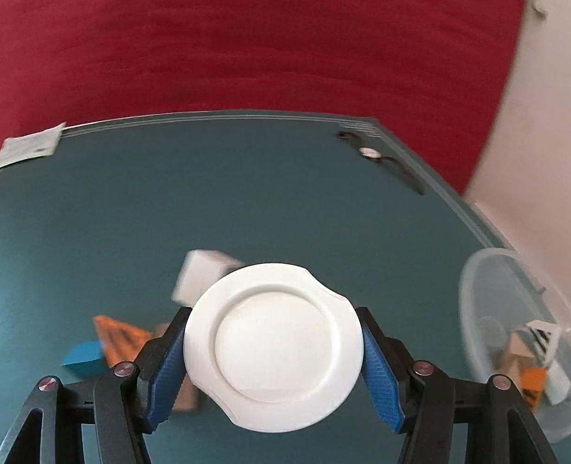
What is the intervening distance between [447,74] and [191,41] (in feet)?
1.911

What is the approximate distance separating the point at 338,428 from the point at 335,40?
0.581 metres

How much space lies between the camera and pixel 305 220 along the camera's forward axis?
293 mm

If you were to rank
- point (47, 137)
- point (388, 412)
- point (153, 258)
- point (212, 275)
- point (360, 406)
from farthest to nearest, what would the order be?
point (47, 137)
point (153, 258)
point (212, 275)
point (360, 406)
point (388, 412)

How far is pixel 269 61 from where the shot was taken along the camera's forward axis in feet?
1.501

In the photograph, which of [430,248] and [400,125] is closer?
[430,248]

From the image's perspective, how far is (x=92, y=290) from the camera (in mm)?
191

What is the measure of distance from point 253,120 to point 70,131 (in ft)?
1.089

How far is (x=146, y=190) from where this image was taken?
0.952ft

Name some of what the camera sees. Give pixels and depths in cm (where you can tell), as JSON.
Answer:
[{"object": "blue block", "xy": [83, 363], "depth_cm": 12.9}, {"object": "white block", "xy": [200, 272], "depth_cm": 20.1}, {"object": "bowl", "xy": [489, 276], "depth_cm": 26.2}, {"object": "paper slip", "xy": [28, 146]}, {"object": "orange striped wedge", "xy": [119, 337], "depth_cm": 14.3}, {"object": "black watch", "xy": [377, 156], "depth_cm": 42.0}]

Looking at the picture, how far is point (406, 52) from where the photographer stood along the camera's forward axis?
19.48 inches

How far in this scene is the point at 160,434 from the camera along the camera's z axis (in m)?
0.129

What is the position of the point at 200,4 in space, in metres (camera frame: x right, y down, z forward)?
(-0.138, -0.381, 0.352)

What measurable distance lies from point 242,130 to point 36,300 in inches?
14.49

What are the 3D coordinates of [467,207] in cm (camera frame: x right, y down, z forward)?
(28.4, -3.9, 38.1)

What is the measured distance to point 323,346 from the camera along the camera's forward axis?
0.314ft

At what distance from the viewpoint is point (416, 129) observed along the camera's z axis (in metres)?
0.637

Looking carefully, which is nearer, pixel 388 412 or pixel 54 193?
pixel 388 412
